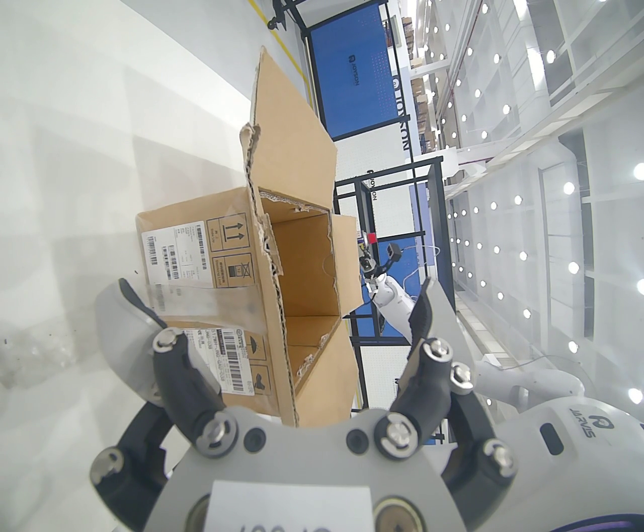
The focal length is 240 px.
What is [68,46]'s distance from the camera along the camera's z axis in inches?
8.22

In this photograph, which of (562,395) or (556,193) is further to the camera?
(556,193)

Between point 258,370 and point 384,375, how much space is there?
345.4 centimetres

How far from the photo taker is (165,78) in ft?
1.06

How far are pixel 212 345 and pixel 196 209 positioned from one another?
0.15 m

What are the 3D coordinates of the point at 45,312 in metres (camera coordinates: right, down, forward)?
(-0.225, 0.036, 0.190)

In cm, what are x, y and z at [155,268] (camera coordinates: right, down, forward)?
(-17.8, -0.2, 27.8)

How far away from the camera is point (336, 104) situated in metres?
3.02

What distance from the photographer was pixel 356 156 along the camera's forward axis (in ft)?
9.90

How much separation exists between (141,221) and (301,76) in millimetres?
3446

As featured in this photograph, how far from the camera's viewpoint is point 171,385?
0.07 metres

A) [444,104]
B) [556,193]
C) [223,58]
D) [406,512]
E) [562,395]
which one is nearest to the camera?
[406,512]

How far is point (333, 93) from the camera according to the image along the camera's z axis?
118.62 inches

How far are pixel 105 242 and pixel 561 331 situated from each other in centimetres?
601.6

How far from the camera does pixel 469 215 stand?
5.69 metres

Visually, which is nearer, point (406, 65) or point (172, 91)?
point (172, 91)

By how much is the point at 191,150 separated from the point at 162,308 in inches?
9.68

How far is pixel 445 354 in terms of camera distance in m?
0.08

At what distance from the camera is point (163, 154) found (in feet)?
1.04

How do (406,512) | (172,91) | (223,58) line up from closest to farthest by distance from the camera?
(406,512), (172,91), (223,58)

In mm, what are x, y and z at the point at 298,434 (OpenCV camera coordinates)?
(-2, 40, 58)

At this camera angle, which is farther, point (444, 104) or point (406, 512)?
point (444, 104)

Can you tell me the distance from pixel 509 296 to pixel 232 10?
6405 millimetres
